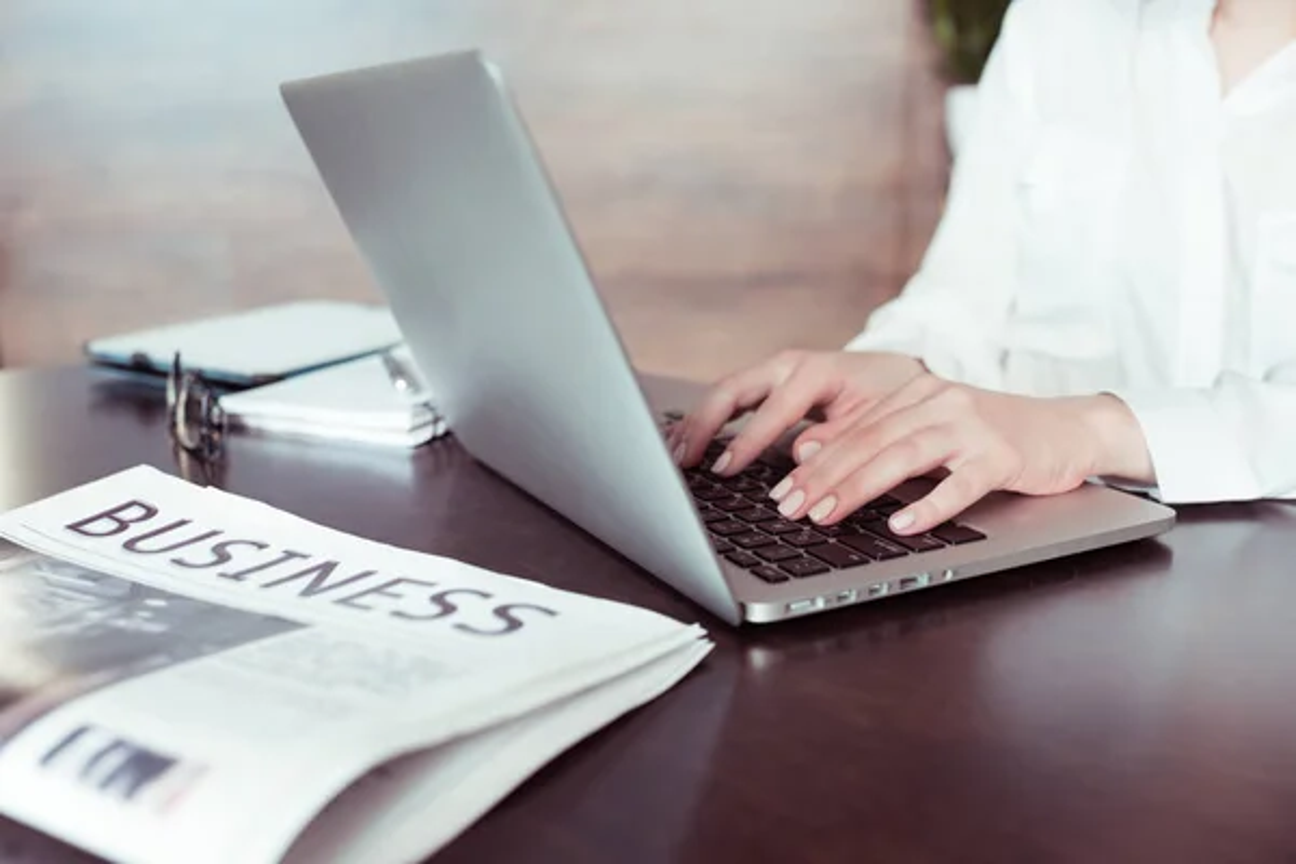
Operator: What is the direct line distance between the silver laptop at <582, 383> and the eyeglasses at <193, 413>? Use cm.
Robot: 40.6 cm
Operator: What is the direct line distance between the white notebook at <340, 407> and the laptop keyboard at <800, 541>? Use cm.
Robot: 39.2 cm
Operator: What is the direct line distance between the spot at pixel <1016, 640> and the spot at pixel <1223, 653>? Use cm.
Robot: 8.8 cm
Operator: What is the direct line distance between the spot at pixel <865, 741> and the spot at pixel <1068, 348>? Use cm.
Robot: 85.1 cm
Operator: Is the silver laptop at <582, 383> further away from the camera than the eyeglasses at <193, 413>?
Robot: no
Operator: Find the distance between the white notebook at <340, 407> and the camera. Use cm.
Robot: 130.2 cm
